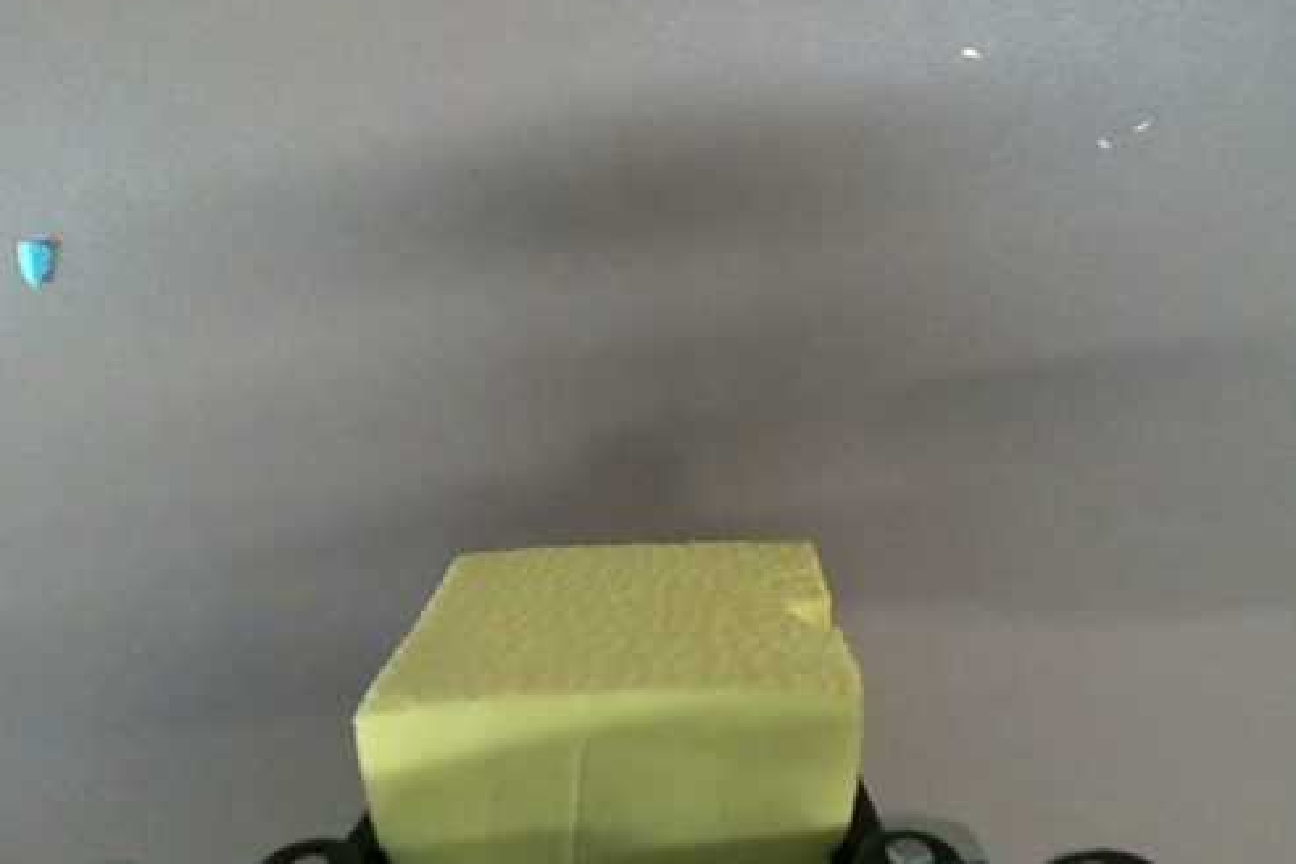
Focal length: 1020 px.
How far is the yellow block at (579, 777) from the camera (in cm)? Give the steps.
Physical size ≈ 5.7 cm
Opposite edges: (364, 777), (857, 777)
Size in the image = 857 − 364 = 493 px
Distance from the camera = focal length × physical size ÷ size in the image = 1020 × 5.7 ÷ 493 = 11.8 cm
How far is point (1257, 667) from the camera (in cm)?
25.3
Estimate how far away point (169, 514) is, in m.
0.29
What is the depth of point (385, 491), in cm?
27.6
